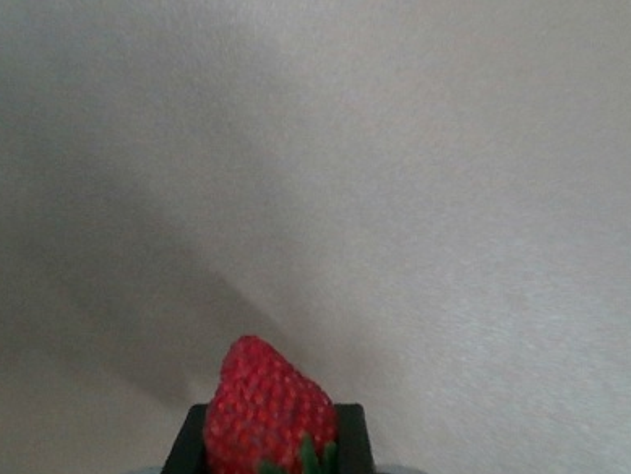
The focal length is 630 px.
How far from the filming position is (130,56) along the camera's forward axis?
17.7 centimetres

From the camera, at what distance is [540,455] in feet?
0.586

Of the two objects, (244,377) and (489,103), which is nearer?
(244,377)

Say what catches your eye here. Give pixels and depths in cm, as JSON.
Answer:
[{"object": "strawberry", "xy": [268, 430], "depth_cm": 13.3}]

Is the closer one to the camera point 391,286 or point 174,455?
point 174,455

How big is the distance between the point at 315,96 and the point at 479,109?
1.83 inches

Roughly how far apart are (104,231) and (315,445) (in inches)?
3.44

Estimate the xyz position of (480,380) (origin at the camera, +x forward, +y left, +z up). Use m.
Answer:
(0.178, -0.047, -0.040)

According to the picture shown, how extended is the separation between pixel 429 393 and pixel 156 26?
13.0cm

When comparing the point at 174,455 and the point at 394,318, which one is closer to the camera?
the point at 174,455

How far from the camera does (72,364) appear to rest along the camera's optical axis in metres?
0.180

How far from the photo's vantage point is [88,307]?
0.180 meters

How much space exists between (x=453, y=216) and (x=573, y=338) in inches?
1.90

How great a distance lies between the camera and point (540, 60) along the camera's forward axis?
0.174m

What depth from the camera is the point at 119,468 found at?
181 millimetres

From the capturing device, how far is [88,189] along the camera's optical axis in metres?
0.179

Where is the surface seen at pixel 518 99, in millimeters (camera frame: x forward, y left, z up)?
(175, -57, 39)

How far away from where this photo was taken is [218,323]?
0.179 m
